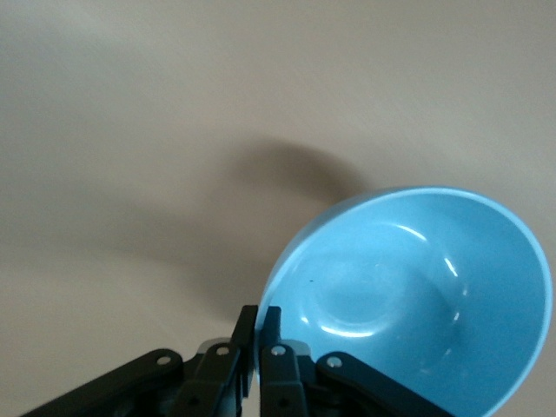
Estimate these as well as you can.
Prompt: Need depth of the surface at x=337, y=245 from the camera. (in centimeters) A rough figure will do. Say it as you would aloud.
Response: Eighteen centimetres.

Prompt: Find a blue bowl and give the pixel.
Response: x=418, y=304

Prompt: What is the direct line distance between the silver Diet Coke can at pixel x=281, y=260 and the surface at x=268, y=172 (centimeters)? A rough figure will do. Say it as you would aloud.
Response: No silver Diet Coke can in this image.

